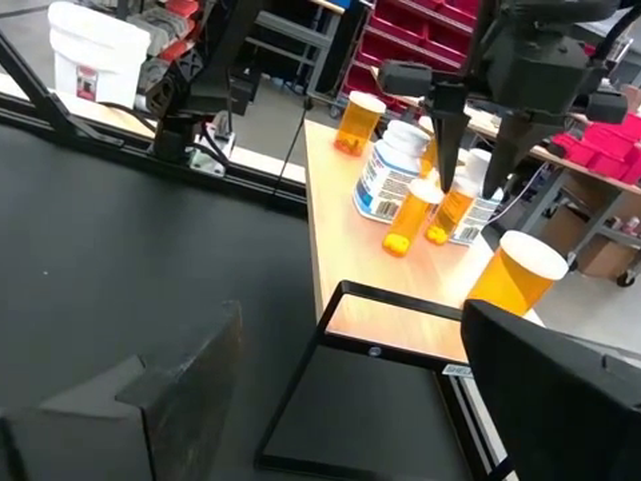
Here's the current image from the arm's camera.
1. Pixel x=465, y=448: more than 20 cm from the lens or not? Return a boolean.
true
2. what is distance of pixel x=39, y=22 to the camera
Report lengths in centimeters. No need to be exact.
331
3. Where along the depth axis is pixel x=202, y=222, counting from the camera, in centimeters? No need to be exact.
56
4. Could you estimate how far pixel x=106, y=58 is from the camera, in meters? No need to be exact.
2.03
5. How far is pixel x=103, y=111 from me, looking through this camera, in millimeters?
692
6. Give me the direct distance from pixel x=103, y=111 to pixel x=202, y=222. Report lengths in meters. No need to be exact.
0.31
